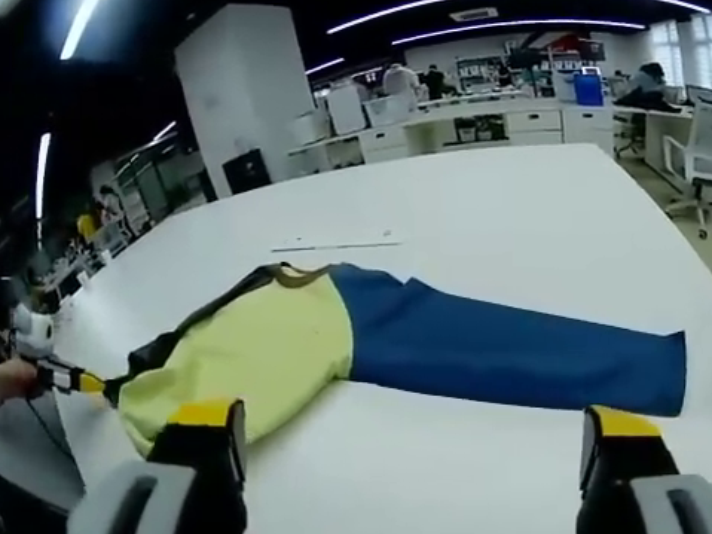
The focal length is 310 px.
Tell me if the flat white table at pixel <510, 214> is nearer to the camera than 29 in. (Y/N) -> Y
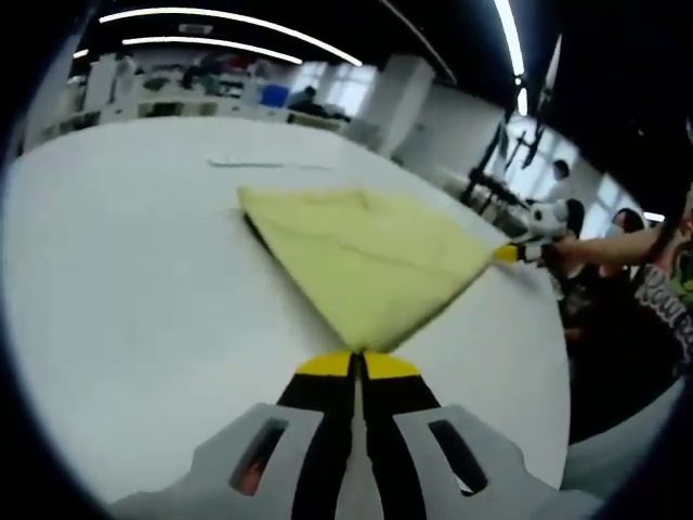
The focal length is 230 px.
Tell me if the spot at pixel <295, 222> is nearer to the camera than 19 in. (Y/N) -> Y
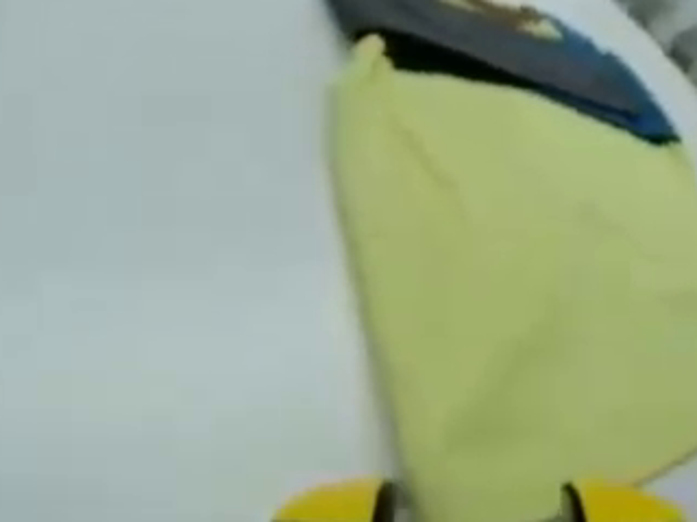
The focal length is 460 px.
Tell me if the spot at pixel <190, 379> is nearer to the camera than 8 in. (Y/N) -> Y
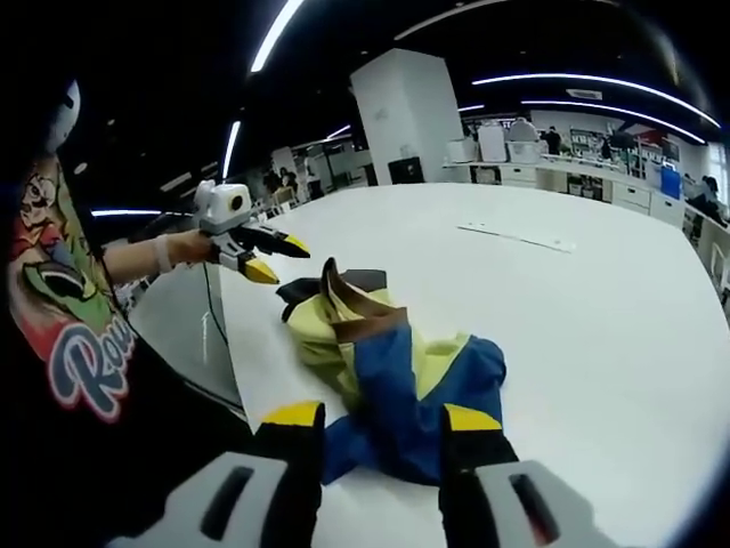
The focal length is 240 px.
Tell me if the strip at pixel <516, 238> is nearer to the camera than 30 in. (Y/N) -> Y
